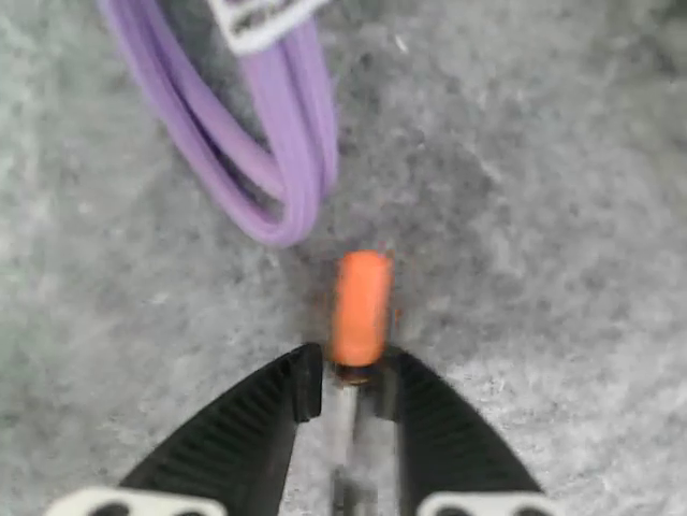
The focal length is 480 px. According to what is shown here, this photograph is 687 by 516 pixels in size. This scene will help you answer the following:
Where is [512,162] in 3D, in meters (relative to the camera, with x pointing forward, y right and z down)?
(0.099, 0.032, -0.020)

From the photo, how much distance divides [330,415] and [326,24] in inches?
3.98

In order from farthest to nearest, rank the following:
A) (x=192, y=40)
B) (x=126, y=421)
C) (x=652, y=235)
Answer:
(x=126, y=421), (x=652, y=235), (x=192, y=40)

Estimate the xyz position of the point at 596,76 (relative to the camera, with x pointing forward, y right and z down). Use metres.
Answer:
(0.091, 0.045, -0.034)

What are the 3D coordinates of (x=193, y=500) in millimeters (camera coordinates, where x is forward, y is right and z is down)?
(72, -24, 36)

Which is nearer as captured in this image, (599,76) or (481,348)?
(599,76)

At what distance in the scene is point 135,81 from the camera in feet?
0.290

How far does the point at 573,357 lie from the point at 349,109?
0.088 m

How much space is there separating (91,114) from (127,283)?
39mm

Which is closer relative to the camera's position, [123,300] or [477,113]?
[477,113]

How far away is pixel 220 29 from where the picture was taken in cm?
8.4

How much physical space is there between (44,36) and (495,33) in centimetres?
7.9

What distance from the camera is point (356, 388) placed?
130 millimetres

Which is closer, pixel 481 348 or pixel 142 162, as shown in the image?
pixel 142 162

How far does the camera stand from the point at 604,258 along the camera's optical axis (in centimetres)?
11.2

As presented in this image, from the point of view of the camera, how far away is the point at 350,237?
0.352 feet

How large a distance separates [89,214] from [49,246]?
0.52 inches

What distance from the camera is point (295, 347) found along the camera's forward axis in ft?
0.407

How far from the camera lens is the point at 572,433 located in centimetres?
14.5

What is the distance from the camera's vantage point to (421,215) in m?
0.105

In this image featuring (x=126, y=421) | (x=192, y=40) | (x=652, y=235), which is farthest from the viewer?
(x=126, y=421)

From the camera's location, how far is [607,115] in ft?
0.311
